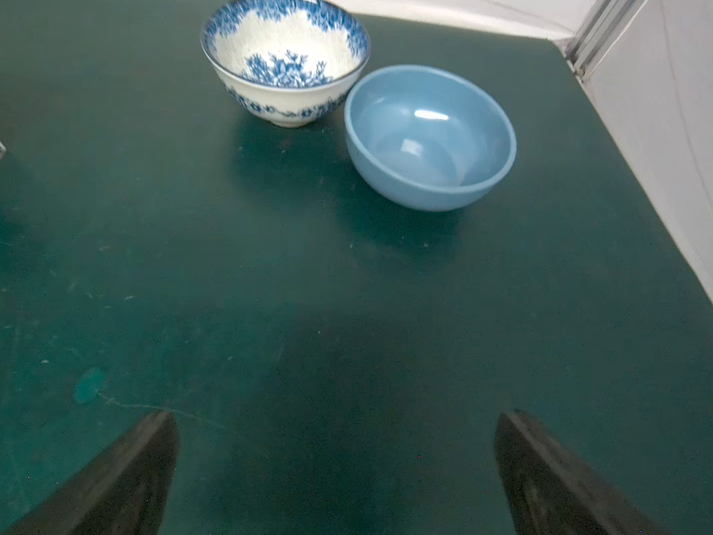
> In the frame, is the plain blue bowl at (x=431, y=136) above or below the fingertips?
Above
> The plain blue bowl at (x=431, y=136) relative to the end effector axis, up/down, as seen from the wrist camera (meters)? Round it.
0.04 m up
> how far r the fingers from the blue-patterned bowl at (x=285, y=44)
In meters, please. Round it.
0.28 m
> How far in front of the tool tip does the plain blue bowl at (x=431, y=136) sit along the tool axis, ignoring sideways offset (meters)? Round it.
0.22 m
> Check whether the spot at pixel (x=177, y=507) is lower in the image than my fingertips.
Yep
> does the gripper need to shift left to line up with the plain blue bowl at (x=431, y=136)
Nope
